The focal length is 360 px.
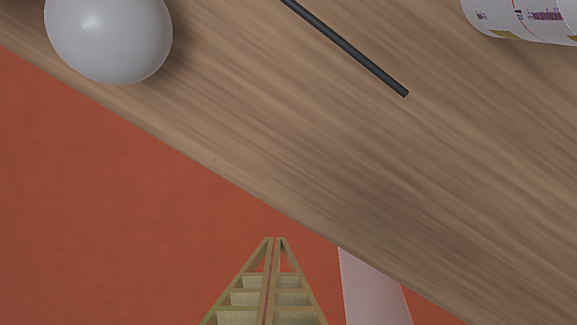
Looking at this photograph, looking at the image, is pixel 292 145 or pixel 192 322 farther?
pixel 192 322

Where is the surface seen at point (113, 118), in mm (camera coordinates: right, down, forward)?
(-505, -126, 1049)

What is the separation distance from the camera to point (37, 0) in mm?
206

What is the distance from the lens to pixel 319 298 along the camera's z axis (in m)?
1.250

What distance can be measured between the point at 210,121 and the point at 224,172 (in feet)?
0.115

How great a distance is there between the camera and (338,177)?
0.236m

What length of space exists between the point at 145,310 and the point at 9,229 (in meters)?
0.527

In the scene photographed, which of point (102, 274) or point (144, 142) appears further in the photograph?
point (102, 274)

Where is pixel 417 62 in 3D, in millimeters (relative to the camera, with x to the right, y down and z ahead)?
(74, -57, 206)

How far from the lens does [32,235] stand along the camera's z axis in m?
1.220

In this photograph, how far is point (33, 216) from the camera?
119.2cm

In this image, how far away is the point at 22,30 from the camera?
21.3cm

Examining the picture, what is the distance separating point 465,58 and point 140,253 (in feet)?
4.055

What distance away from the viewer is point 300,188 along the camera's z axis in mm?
241

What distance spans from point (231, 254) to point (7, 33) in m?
1.059

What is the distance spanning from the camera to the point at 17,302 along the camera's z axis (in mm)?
1338

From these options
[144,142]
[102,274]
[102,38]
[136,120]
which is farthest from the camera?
[102,274]
